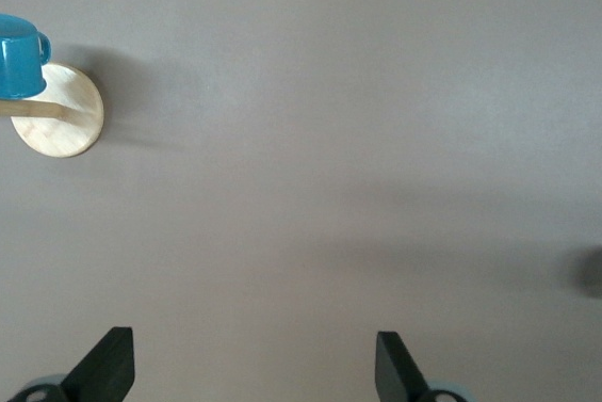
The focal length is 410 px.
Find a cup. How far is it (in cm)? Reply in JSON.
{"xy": [9, 52], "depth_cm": 43.1}
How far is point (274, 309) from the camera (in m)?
0.639
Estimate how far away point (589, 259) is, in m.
0.619
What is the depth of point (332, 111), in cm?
58.6
